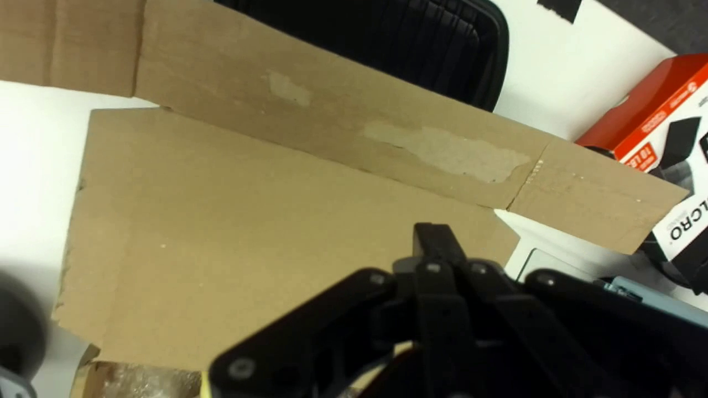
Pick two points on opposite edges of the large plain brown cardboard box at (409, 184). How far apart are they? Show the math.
True size ≈ 36.3 cm
Edges: (79, 184), (671, 184)
Size in the image = 671 − 79 = 592 px
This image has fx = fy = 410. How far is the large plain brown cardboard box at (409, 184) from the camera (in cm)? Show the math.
Depth = focal length × true size / size in the image = 410 × 36.3 / 592 = 25.1 cm
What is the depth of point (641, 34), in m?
0.436
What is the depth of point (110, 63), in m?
0.181
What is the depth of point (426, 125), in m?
0.225
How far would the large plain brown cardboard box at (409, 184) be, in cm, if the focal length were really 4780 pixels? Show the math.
Depth = focal length × true size / size in the image = 4780 × 36.3 / 592 = 293.1 cm
